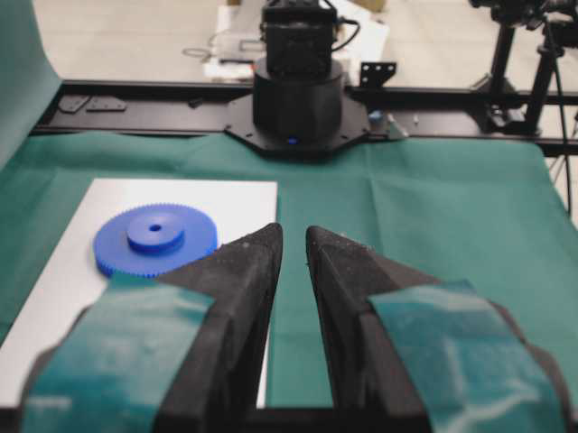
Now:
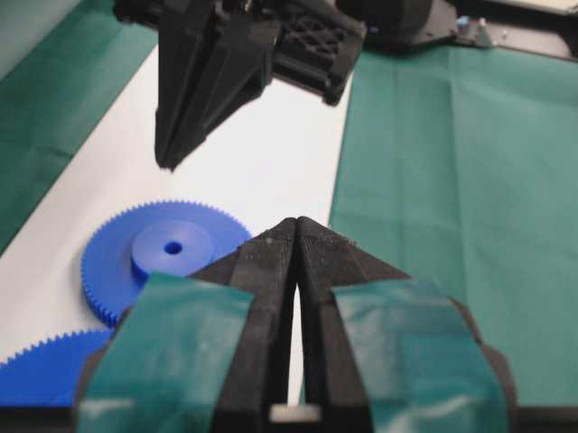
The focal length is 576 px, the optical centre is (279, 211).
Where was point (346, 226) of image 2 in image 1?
[287, 348]
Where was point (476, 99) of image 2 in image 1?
[396, 192]
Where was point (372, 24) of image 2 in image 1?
[289, 137]
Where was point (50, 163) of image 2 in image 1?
out of view
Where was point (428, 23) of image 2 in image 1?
[341, 127]
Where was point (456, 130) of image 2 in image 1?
[381, 226]
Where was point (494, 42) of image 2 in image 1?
[405, 134]
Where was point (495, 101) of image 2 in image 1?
[414, 190]
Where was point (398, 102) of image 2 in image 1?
[324, 209]
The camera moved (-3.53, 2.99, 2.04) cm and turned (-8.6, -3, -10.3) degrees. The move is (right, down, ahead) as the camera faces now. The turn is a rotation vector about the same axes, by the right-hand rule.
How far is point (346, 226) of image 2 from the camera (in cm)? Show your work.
In image 1: (287, 348)
Lens distortion: small
Without the rotation = (287, 348) rotated by (8.6, 3, 10.3) degrees = (300, 262)
Parallax in x = 300 − 346 = -46 px
Pixels from centre = 300 − 279 = 21 px
Depth = (focal length × move right − pixels from centre × move ahead) / parallax = (576 × (-3.53) − 21 × 2.04) / (-46) = (-2033.28 − 42.84) / (-46) = -2076.12 / (-46) = 45.1 cm
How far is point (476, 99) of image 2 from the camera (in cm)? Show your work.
In image 1: (396, 192)
Lens distortion: small
Without the rotation = (396, 192) rotated by (8.6, 3, 10.3) degrees = (439, 129)
Parallax in x = 439 − 476 = -37 px
Pixels from centre = 439 − 279 = 160 px
Depth = (focal length × move right − pixels from centre × move ahead) / parallax = (576 × (-3.53) − 160 × 2.04) / (-37) = (-2033.28 − 326.4) / (-37) = -2359.68 / (-37) = 63.8 cm
